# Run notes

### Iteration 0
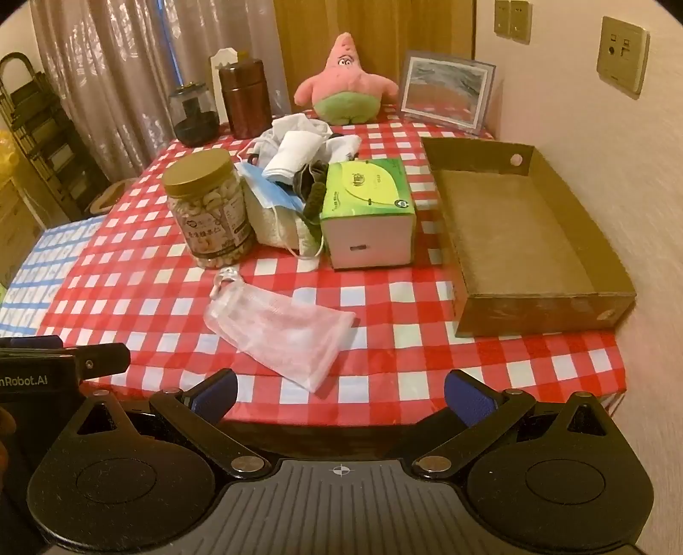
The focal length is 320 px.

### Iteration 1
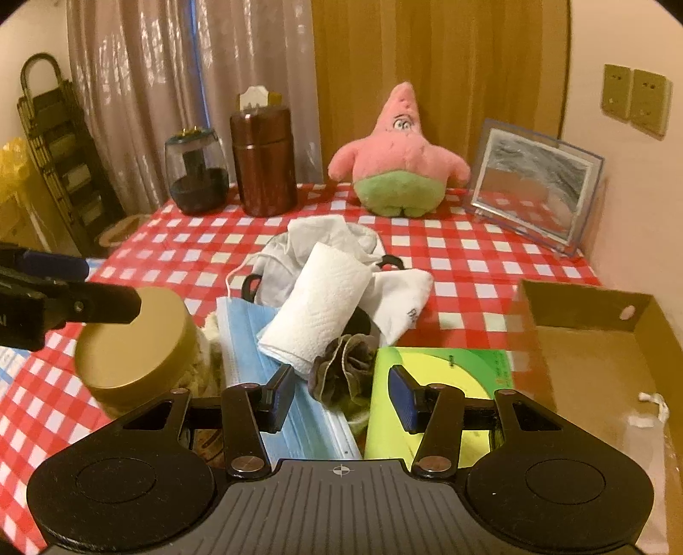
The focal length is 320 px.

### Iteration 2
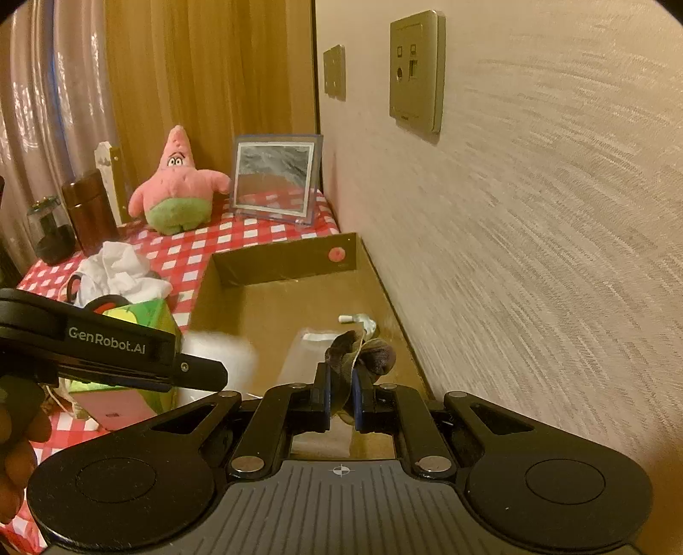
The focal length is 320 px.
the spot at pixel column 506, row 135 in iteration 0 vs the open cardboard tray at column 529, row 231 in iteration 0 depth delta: 16.5 cm
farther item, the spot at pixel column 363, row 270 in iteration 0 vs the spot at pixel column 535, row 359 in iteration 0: the spot at pixel column 363, row 270 in iteration 0
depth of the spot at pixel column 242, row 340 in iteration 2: 38.3 cm
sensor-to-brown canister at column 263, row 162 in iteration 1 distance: 50.1 cm
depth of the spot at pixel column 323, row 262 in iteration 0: 39.1 cm
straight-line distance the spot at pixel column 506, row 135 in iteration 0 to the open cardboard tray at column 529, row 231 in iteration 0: 31.1 cm
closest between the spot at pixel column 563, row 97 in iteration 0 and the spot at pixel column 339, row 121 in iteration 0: the spot at pixel column 563, row 97 in iteration 0
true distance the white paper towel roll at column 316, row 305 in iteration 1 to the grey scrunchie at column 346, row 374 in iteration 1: 6.8 cm
